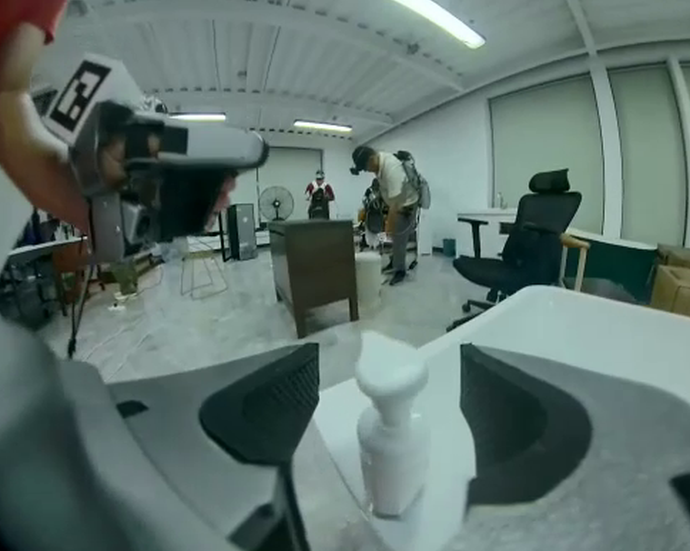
Prompt: Could you estimate how far the spot at pixel (489, 238) is from the camera in meters?
Response: 2.26 m

Prompt: Depth ordering question: the spot at pixel (474, 51) in front of the spot at pixel (398, 74) relative to the camera?
Response: yes

Prompt: Find the depth of the spot at pixel (288, 268). Use meters.
Response: 1.30 m

Prompt: Based on this photo, what's the distance between the spot at pixel (268, 91) and the spot at pixel (489, 238) in meters?
Response: 4.14 m

Prompt: Need depth of the spot at pixel (308, 241) from the camera. Use meters.
Response: 1.30 m

Prompt: Okay, the spot at pixel (268, 91) versus the spot at pixel (311, 130): which one's closer to the camera?
Response: the spot at pixel (268, 91)

